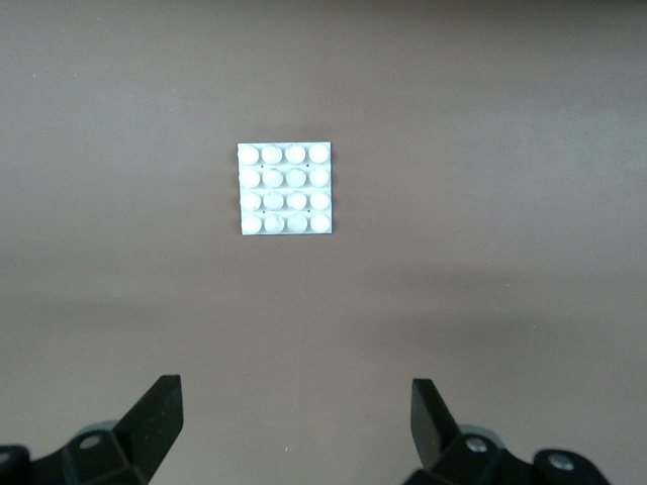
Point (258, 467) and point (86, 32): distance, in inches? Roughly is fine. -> roughly 27 inches
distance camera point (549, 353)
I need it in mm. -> roughly 591 millimeters
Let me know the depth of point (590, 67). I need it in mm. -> roughly 531 millimeters
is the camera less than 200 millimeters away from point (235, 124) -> no
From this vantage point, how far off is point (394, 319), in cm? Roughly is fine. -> roughly 58 centimeters
